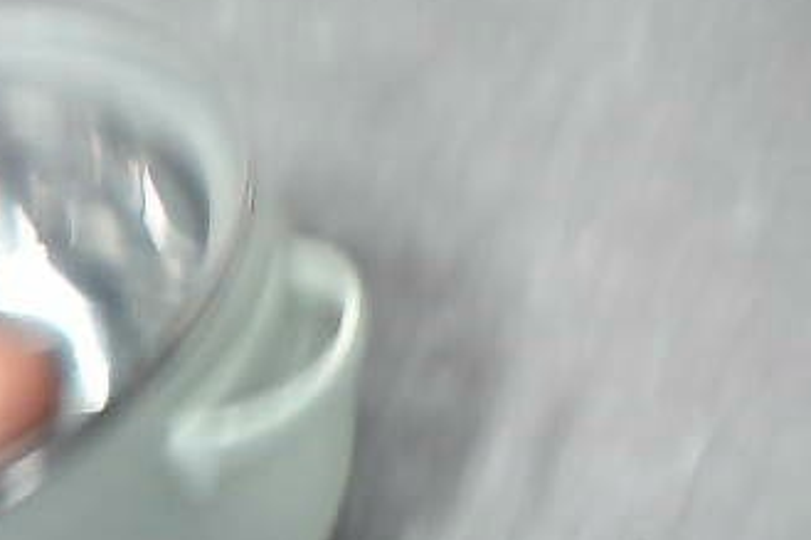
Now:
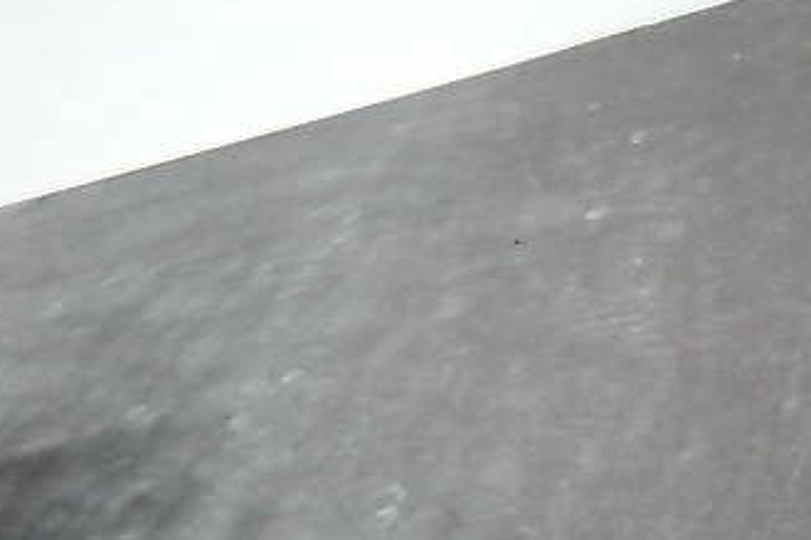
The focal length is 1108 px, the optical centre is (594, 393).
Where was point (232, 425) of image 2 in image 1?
[532, 286]
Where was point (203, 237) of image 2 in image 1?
out of view
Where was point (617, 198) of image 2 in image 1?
out of view
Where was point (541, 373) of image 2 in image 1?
out of view
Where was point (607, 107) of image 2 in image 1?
out of view
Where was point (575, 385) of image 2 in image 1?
out of view
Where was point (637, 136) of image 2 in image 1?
out of view
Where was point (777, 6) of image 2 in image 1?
out of view
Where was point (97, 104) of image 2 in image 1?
out of view
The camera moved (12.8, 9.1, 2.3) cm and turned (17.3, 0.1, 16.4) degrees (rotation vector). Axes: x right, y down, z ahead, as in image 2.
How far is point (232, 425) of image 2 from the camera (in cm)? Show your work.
Match in image 1: (532, 286)
Lens distortion: small
Without the rotation = (532, 286) rotated by (-17.3, -0.1, -16.4) degrees = (549, 642)
Parallax in x = 549 − 232 = 317 px
Pixels from centre = 549 − 594 = -45 px
Depth = (focal length × move right − pixels from centre × move ahead) / parallax = (1108 × 12.8 − (-45) × 2.3) / 317 = (14182.4 − (-103.5)) / 317 = 14285.9 / 317 = 45.1 cm
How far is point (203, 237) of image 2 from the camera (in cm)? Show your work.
Match in image 1: out of view, so can't triangulate
Estimated depth ≈ 65.9 cm
